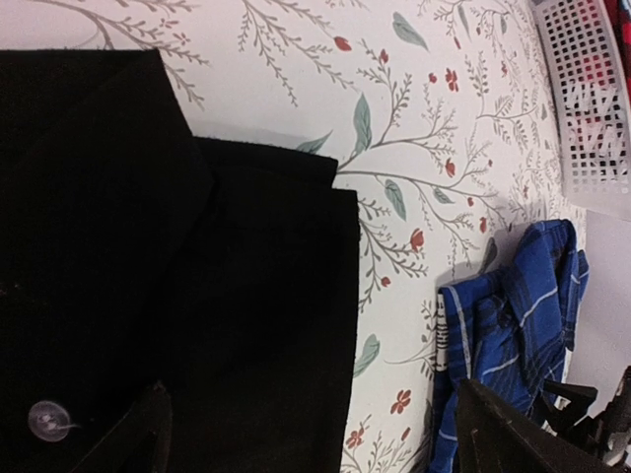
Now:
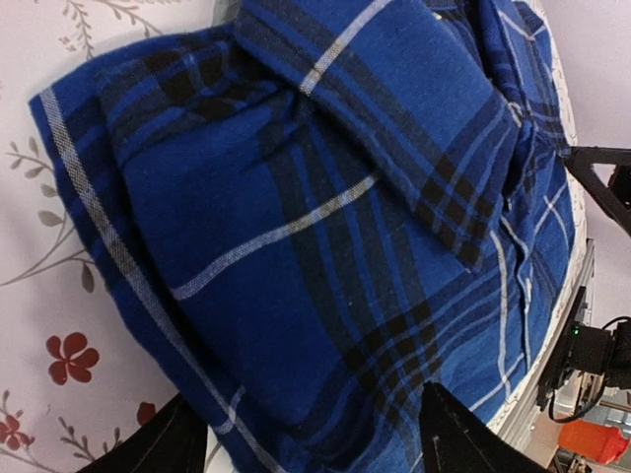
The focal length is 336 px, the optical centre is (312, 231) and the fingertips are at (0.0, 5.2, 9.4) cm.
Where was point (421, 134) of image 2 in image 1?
[535, 343]
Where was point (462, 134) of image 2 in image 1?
[545, 344]
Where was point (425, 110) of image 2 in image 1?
[539, 335]
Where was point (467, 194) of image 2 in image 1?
[537, 366]
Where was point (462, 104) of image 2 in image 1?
[551, 333]
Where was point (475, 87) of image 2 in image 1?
[557, 327]
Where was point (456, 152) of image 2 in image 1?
[540, 350]
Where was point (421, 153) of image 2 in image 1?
[532, 350]
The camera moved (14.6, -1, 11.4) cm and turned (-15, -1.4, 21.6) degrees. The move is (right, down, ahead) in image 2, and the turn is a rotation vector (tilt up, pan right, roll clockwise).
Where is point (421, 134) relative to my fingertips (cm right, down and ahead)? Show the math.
Match in image 1: (535, 343)
Lens distortion: too large to triangulate
Estimated depth ~ 8.6 cm
Right of the camera ~ 3.0 cm
Down from the camera ~ -2.7 cm
From the fingertips = (right, down, depth) - fingertips = (3.0, -2.7, 8.6) - (0.0, 5.2, 9.4) = (3.0, -7.9, -0.8) cm
Is that point where the fingertips would close? no
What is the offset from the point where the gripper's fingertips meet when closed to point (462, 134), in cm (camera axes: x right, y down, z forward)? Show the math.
Match in image 1: (545, 344)
Lens distortion: too large to triangulate
Estimated depth ~ 9.1 cm
Right of the camera ~ 4.5 cm
Down from the camera ~ -2.9 cm
From the fingertips = (right, down, depth) - fingertips = (4.5, -2.9, 9.1) - (0.0, 5.2, 9.4) = (4.5, -8.1, -0.3) cm
Is that point where the fingertips would close? no
